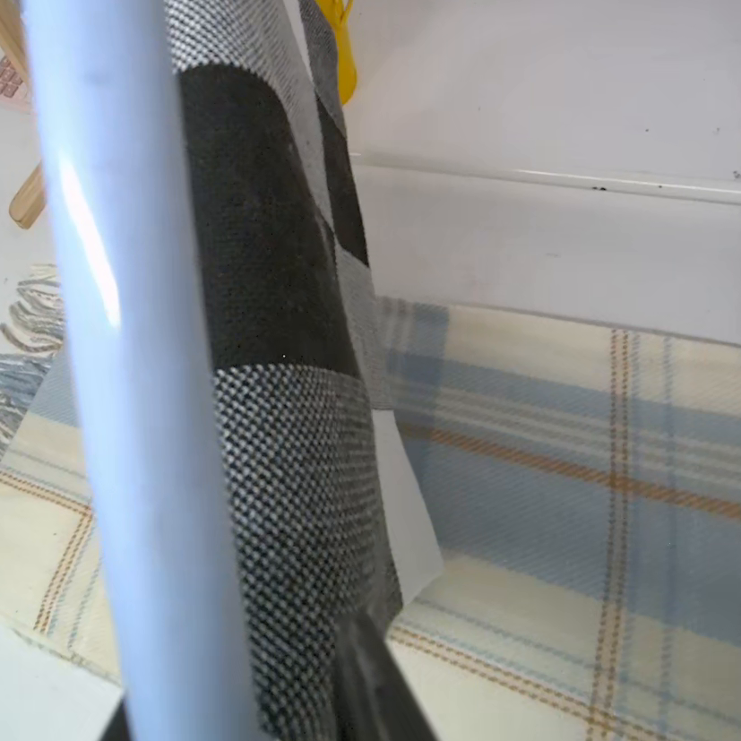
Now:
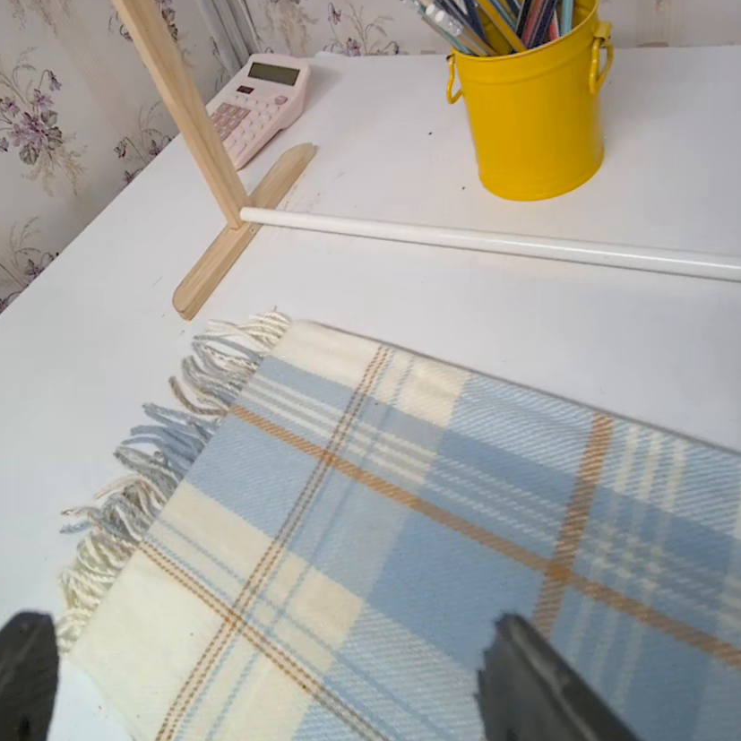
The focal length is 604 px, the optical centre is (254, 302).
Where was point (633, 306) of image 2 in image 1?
[379, 203]
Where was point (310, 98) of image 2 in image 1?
hidden
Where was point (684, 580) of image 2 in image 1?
[412, 395]
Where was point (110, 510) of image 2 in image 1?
out of view
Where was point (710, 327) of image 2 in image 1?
[430, 212]
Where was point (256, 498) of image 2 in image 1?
hidden
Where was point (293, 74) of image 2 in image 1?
hidden
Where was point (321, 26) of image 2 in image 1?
out of view
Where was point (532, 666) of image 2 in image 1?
on the gripper
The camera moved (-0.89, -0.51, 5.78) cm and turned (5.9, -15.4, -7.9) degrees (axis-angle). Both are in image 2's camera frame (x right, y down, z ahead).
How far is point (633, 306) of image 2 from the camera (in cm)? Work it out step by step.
Match in image 1: (379, 203)
Lens distortion: small
With the camera's turn undone = (379, 203) rotated by (-5.9, 15.4, 7.9) degrees = (570, 291)
Shift in x = 570 − 633 = -63 px
Pixels from centre = 570 − 254 = 316 px
Depth = (focal length × move right − pixels from centre × move ahead) / shift = (604 × (-0.89) − 316 × 5.78) / (-63) = (-537.56 − 1826.48) / (-63) = -2364.04 / (-63) = 37.5 cm
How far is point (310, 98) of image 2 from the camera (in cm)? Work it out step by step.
Match in image 1: hidden, so can't triangulate
Depth by eye ≈ 72.1 cm
